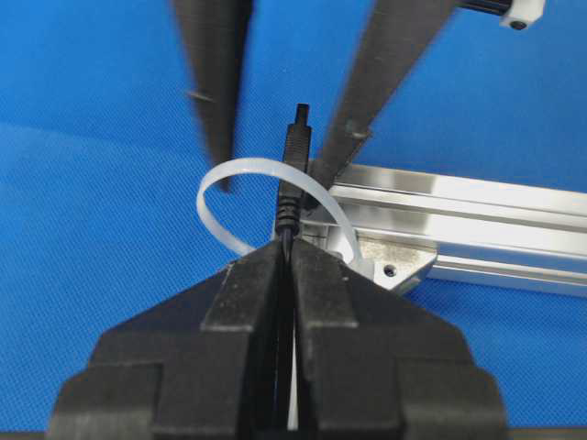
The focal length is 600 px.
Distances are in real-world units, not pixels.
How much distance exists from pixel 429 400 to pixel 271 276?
0.05 meters

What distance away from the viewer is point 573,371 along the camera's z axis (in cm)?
19.2

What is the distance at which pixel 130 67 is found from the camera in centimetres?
25.5

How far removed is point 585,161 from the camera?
0.759ft

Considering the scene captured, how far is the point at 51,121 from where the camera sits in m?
0.24

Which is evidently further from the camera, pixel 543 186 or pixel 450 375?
pixel 543 186

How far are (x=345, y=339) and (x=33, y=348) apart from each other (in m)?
0.14

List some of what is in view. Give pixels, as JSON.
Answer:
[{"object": "wire", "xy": [292, 175]}]

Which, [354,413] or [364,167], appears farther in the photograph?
[364,167]

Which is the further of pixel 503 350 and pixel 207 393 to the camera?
pixel 503 350

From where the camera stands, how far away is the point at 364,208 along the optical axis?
19.0cm

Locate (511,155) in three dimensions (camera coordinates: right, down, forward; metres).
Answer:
(0.087, -0.028, 0.233)

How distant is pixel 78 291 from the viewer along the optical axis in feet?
0.66

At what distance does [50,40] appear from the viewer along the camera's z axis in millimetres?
263

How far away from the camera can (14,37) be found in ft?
0.87

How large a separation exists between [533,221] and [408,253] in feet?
0.13

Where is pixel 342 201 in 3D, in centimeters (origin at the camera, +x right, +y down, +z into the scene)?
(1.7, -0.9, 19.1)

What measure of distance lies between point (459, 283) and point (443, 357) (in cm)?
12.8
